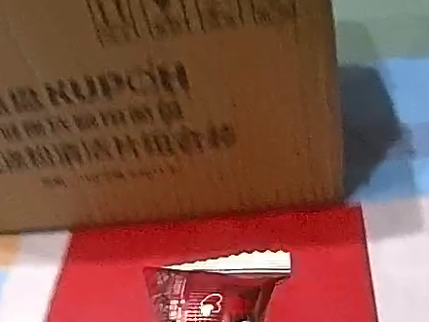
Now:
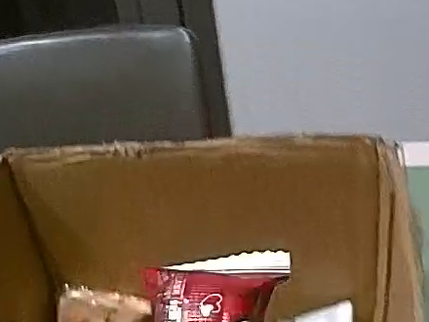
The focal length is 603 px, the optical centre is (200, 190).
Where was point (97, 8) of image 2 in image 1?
out of view
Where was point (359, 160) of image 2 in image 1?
out of view
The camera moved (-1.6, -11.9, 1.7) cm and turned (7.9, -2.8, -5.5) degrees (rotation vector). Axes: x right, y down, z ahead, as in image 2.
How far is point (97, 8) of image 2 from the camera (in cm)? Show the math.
Match in image 1: out of view, so can't triangulate
Estimated depth ≈ 341.7 cm
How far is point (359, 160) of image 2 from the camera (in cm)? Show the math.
Match in image 1: out of view, so can't triangulate
Estimated depth ≈ 31.8 cm
